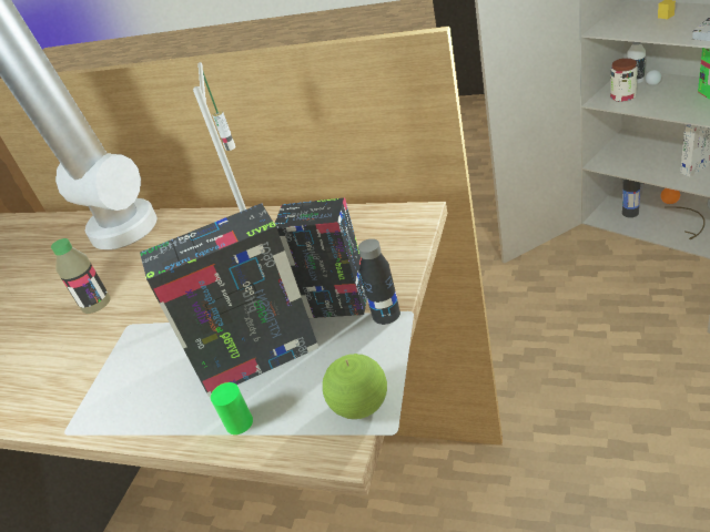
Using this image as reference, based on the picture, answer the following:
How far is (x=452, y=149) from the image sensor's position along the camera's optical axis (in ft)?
4.286

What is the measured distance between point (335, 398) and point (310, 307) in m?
0.224

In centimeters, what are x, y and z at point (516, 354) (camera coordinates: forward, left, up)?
(212.1, -51.2, -28.0)

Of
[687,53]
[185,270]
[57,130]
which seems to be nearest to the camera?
[185,270]

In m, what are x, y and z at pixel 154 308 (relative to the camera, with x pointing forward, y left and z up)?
(1.135, 0.340, -0.073)

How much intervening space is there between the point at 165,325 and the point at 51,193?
2.665 feet

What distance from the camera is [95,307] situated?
116.0 cm

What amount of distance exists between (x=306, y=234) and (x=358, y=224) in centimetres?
28.8

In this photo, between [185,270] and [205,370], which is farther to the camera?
[205,370]

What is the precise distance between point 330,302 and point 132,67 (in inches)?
29.01

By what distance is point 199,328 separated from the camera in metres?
0.874

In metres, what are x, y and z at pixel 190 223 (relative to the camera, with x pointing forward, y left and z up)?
(1.332, 0.328, 0.085)

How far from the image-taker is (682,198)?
99.89 inches

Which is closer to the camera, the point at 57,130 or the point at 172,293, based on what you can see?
the point at 172,293

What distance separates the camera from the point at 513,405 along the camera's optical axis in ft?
6.465

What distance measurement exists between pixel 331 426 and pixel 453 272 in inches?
28.60

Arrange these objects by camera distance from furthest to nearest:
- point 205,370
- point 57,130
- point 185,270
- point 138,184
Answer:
point 138,184, point 57,130, point 205,370, point 185,270

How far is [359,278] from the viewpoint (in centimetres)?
99.9

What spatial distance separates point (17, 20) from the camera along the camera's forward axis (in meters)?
1.071

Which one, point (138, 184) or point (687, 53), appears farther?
point (687, 53)

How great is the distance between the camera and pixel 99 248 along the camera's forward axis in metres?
1.323

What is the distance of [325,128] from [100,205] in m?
0.461

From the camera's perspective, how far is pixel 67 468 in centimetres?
179.9
